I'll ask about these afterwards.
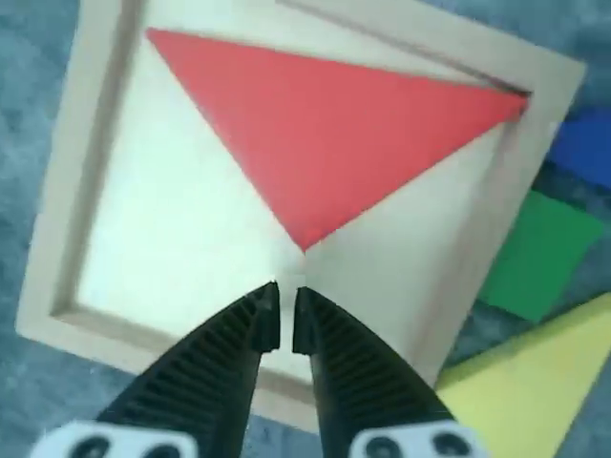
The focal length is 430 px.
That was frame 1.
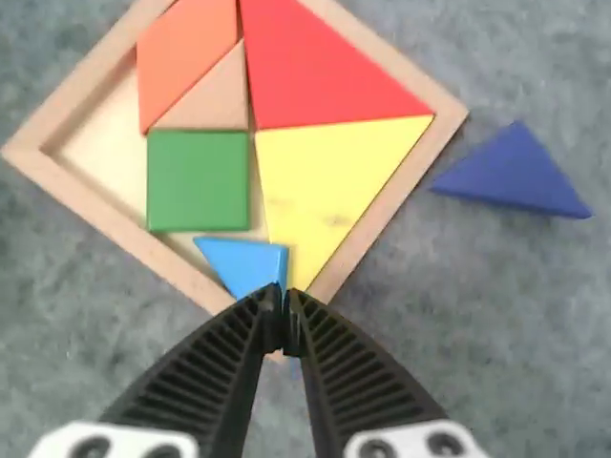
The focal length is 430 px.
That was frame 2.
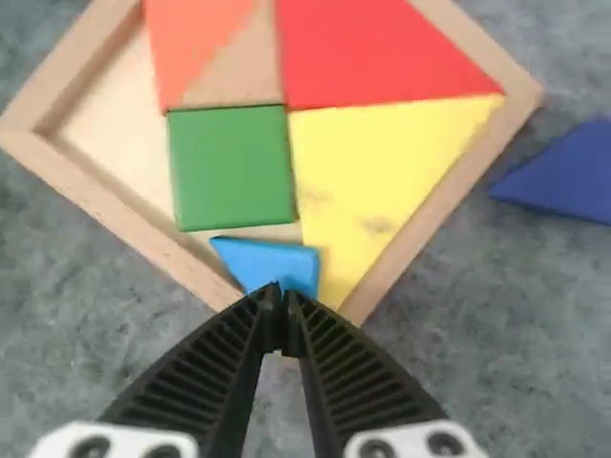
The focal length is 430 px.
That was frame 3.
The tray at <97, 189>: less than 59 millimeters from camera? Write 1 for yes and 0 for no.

0

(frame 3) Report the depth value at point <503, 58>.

about 137 millimeters

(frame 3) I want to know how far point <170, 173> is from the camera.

about 128 millimeters

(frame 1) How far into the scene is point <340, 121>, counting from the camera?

about 118 millimeters

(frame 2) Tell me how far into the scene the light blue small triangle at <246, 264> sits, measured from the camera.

about 153 millimeters

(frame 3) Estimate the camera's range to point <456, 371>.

about 150 millimeters

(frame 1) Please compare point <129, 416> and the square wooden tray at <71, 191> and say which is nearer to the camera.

point <129, 416>

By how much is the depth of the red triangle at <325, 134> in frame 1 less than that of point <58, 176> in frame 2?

30 millimeters

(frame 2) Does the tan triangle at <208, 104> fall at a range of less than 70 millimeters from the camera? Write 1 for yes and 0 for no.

0

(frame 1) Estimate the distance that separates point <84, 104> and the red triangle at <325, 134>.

about 65 millimeters

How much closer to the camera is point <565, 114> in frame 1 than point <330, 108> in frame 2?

39 millimeters

